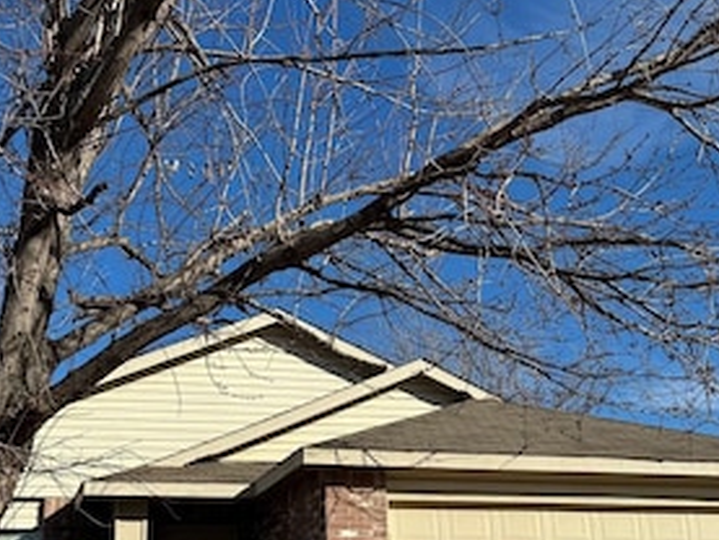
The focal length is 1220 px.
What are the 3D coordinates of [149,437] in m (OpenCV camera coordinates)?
(-2.98, 2.38, 17.09)

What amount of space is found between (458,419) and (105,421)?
5293mm

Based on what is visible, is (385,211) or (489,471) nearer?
(385,211)

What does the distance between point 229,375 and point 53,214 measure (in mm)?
10573

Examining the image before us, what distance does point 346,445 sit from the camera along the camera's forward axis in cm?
1239

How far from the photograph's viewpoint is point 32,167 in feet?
23.6

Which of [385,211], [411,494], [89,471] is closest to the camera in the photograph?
[385,211]

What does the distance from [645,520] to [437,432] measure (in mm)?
2469

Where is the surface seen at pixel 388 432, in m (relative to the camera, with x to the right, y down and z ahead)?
(0.32, 1.82, 13.54)

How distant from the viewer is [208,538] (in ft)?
52.3

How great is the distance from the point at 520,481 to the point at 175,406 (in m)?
6.23

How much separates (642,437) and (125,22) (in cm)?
938

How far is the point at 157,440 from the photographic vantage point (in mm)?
17121

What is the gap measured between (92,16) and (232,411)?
35.8 feet

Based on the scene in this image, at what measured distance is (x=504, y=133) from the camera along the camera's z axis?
7.00 m

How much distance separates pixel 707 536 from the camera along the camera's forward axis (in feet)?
44.2

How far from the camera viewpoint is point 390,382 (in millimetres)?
17049

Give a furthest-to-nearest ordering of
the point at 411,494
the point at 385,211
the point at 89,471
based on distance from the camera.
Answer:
1. the point at 89,471
2. the point at 411,494
3. the point at 385,211

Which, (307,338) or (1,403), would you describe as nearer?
(1,403)

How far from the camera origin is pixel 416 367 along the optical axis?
17.1m

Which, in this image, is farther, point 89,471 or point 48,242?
point 89,471

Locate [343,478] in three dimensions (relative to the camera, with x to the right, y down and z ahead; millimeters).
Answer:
(-158, 2120, 12212)

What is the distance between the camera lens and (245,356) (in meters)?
18.2
